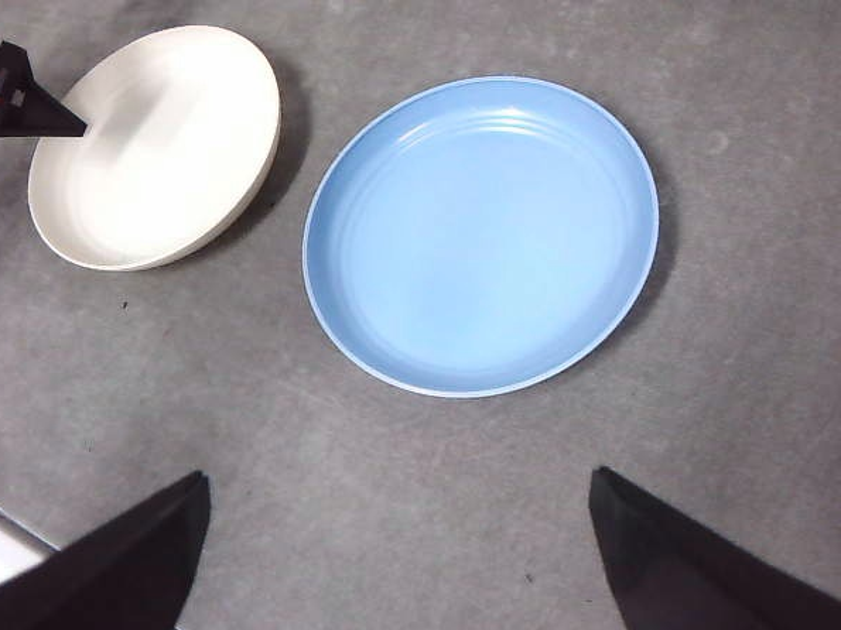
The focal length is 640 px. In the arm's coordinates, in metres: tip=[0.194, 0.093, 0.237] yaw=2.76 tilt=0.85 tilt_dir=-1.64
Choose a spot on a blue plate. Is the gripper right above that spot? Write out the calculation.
Blue plate: at (481, 232)
Where the gripper would land: (541, 574)
Error right in the picture ≈ -0.018 m
Error up in the picture ≈ 0.189 m
Picture right, in the arm's axes = (cos(yaw), sin(yaw)) = (cos(2.76), sin(2.76)) = (-0.928, 0.372)
Picture up, in the arm's axes = (-sin(yaw), cos(yaw)) = (-0.372, -0.928)
Move = error right × picture right + error up × picture up = -0.018 × (-0.928, 0.372) + 0.189 × (-0.372, -0.928) = (-0.054, -0.182) m
Goal = tip + move = (0.194, 0.093) + (-0.054, -0.182) = (0.140, -0.089) m
Length of the move = √((-0.054)² + (-0.182)²) = 0.190 m
Lined up (within 0.02 m)? 0.190 ≥ 0.02, so no
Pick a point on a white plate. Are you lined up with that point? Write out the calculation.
White plate: at (149, 140)
Where the gripper would land: (541, 574)
Error right in the picture ≈ -0.260 m
Error up in the picture ≈ 0.304 m
Picture right, in the arm's axes = (cos(yaw), sin(yaw)) = (cos(2.76), sin(2.76)) = (-0.928, 0.372)
Picture up, in the arm's axes = (-sin(yaw), cos(yaw)) = (-0.372, -0.928)
Move = error right × picture right + error up × picture up = -0.260 × (-0.928, 0.372) + 0.304 × (-0.372, -0.928) = (0.128, -0.379) m
Goal = tip + move = (0.194, 0.093) + (0.128, -0.379) = (0.322, -0.286) m
Length of the move = √(0.128² + (-0.379)²) = 0.400 m
Lined up (within 0.02 m)? 0.400 ≥ 0.02, so no
